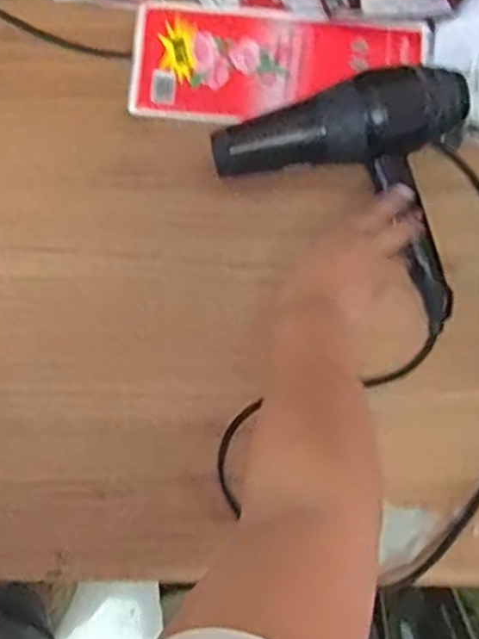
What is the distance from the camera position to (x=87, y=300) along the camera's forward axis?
657 millimetres

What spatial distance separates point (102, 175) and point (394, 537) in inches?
17.58

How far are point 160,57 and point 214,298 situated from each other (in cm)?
26.1

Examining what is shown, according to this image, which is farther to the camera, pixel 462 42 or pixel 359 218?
pixel 462 42

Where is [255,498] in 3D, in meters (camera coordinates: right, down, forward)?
(0.008, 0.097, 0.379)

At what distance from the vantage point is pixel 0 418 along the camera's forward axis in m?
0.628

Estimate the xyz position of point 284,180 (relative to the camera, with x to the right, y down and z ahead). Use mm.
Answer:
(43, -138, 696)

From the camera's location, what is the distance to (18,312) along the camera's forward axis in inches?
25.48

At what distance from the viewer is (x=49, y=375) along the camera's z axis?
64.2cm

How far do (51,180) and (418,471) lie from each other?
454 millimetres

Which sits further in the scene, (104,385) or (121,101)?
(121,101)

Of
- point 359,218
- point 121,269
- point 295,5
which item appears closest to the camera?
point 359,218

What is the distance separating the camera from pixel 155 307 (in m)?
0.671

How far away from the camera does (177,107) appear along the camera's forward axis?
28.40 inches

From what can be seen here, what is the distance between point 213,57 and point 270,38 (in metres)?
0.062

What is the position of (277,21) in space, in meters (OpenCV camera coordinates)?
(0.038, -0.313, 0.738)

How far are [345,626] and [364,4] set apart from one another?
0.619 metres

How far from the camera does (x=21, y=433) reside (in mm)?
628

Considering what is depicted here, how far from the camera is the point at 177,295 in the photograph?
677 millimetres

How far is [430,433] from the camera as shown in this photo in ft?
2.227

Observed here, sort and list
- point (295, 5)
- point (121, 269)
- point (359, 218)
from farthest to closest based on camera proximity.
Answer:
point (295, 5) > point (121, 269) > point (359, 218)

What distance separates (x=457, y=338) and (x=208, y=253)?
25.2 cm
